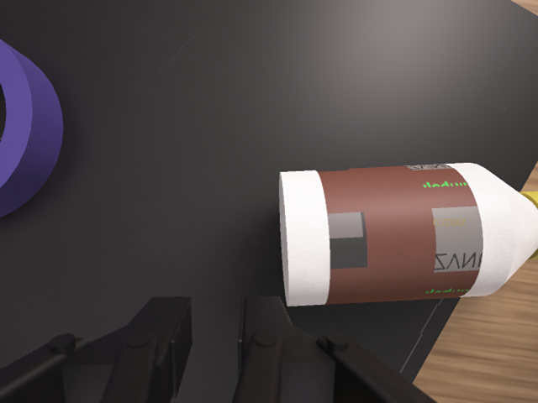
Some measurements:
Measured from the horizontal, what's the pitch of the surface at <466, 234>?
Approx. 3°
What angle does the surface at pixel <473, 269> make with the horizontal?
Approx. 29°
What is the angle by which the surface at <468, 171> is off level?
Approx. 54°
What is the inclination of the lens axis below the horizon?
Approx. 85°
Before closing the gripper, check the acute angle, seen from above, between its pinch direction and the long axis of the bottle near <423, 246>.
Approx. 3°
